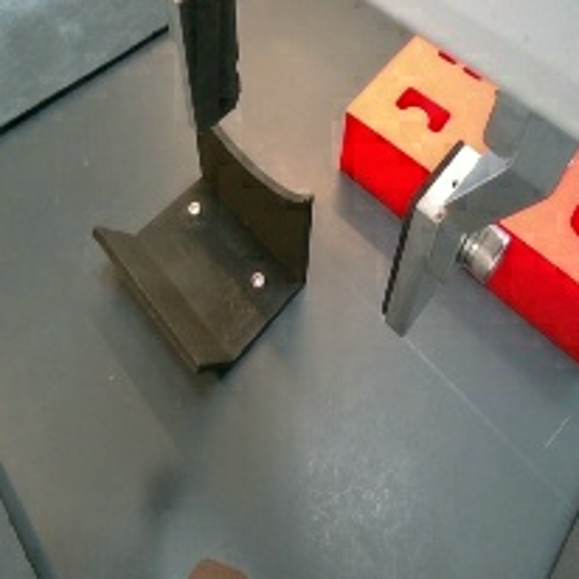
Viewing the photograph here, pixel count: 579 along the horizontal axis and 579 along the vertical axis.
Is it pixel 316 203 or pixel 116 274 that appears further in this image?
pixel 316 203

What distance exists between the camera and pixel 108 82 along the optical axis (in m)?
0.44

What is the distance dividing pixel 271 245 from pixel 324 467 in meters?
0.13

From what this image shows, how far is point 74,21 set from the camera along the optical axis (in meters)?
0.43

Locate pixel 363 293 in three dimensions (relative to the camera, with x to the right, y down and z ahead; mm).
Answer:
(58, 2, 344)

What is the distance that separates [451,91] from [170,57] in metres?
0.29

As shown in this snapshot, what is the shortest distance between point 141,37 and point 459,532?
0.46 meters

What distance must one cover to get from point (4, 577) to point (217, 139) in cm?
24.5

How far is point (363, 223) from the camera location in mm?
373

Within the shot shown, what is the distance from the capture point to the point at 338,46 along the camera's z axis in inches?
18.88

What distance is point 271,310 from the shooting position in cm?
32.7

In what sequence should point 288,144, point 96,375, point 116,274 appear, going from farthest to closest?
point 288,144
point 116,274
point 96,375

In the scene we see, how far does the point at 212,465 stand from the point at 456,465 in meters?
0.16

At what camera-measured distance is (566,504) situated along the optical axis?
0.920 ft

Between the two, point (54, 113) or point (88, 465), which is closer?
point (88, 465)

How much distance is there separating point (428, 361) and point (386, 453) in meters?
0.06

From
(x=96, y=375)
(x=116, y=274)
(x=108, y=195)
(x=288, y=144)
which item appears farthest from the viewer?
(x=288, y=144)

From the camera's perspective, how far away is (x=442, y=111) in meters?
0.36

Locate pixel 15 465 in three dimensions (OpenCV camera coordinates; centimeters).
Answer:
(-17.8, 8.6, 27.9)

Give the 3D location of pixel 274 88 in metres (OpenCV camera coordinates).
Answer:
(-0.016, -0.155, 0.445)

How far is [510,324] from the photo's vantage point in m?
0.34

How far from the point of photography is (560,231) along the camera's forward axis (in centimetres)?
31.0

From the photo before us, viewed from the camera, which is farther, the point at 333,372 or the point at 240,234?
the point at 240,234
